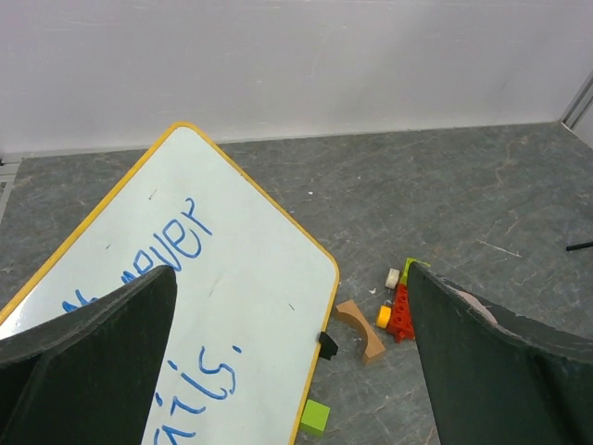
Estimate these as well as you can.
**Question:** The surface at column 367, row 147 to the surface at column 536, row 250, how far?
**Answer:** 0.33 m.

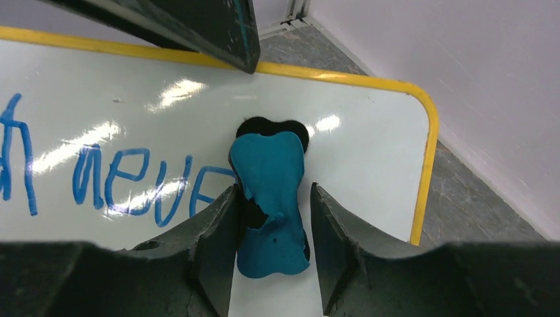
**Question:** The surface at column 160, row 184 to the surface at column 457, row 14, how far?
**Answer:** 0.41 m.

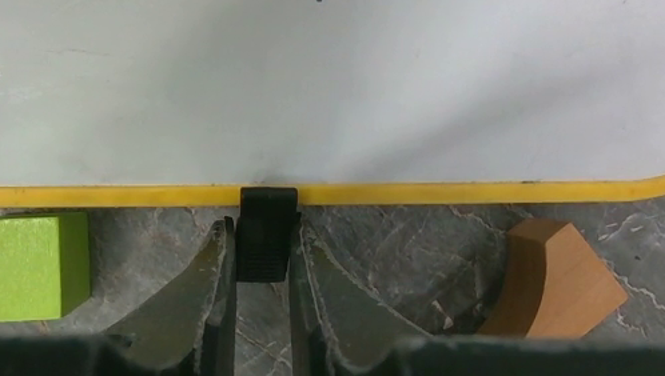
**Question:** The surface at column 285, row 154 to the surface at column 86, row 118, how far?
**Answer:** 0.05 m.

